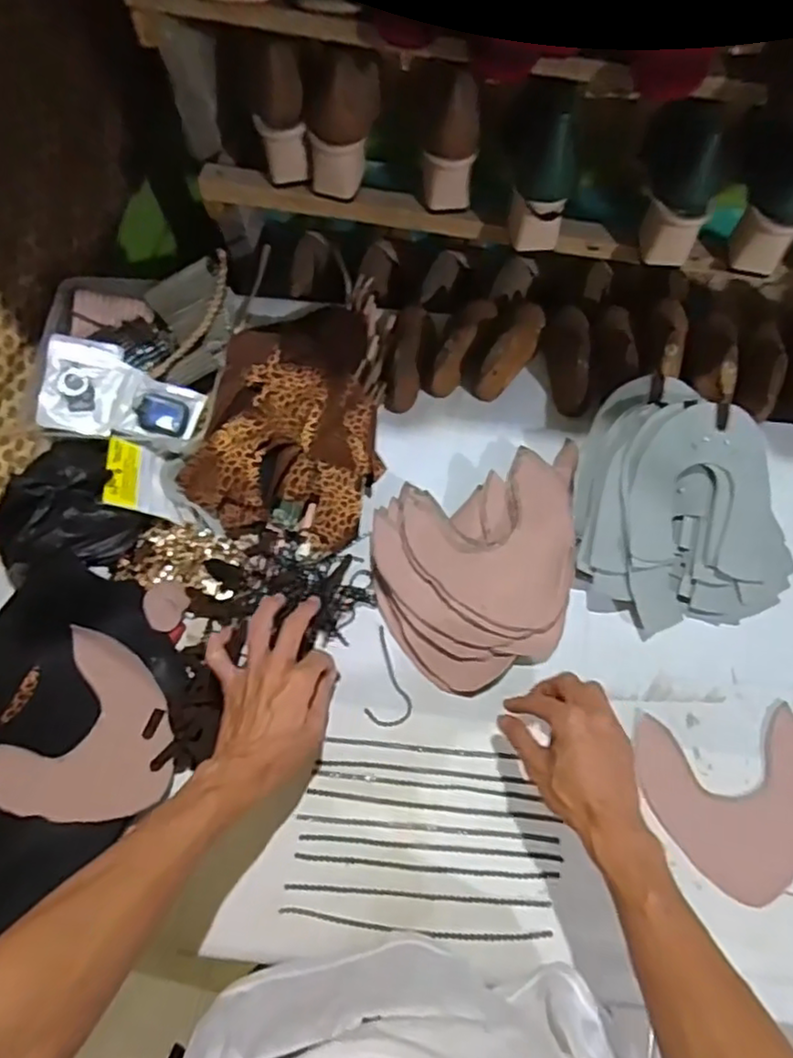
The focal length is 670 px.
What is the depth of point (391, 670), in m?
0.656
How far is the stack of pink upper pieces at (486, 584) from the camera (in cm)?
67.7
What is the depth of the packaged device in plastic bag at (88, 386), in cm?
69.8
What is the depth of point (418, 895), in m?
0.585
